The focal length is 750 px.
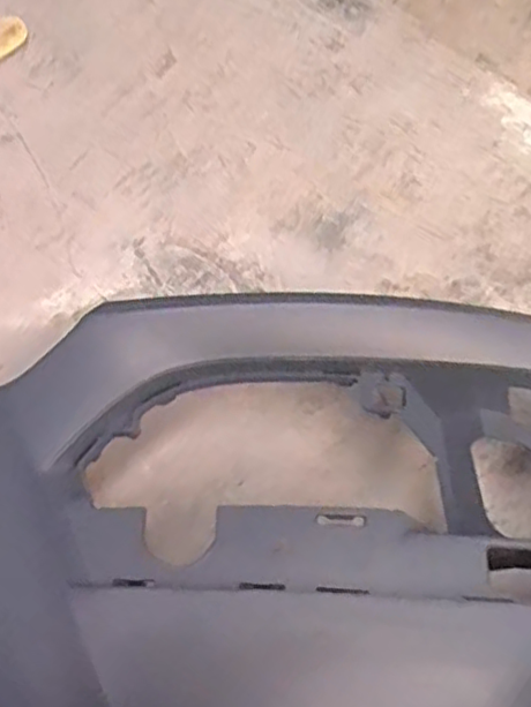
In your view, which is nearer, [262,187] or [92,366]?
[92,366]

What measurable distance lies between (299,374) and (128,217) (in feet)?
1.051

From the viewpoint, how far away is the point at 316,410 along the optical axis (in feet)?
2.289

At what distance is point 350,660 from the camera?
435 millimetres

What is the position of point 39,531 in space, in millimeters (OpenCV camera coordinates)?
(-155, 122, 490)

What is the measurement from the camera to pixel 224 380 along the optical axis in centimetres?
59.0

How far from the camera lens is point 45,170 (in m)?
0.848

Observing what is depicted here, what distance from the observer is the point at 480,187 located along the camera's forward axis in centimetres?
92.6

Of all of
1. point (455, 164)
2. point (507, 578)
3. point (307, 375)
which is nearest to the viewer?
point (507, 578)

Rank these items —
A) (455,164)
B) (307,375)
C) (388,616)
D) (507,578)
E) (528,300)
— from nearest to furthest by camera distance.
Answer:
(388,616) → (507,578) → (307,375) → (528,300) → (455,164)

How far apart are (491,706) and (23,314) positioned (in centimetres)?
52.5

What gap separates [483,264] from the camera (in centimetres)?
84.9

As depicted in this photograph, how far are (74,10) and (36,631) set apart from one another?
89.9cm

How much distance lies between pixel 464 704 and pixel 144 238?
0.547m

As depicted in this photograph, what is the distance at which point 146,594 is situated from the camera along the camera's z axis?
45.8 centimetres

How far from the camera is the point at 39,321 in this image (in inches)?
28.25

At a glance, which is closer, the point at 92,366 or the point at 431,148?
the point at 92,366

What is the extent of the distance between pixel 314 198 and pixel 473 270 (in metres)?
0.186

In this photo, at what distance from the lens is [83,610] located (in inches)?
17.80

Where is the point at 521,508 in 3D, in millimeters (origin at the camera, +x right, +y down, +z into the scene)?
(224, 140, 692)

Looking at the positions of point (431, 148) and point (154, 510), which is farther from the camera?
point (431, 148)

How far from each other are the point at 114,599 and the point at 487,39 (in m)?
1.229

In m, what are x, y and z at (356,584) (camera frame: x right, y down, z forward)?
(0.055, 0.142, 0.457)
